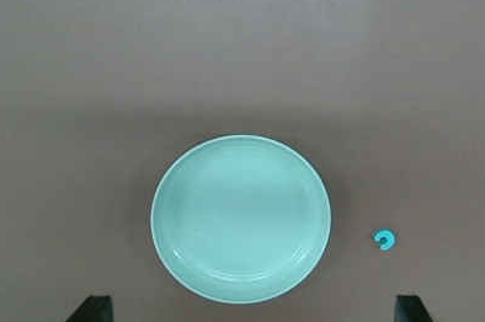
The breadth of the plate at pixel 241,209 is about 7.8 inches.
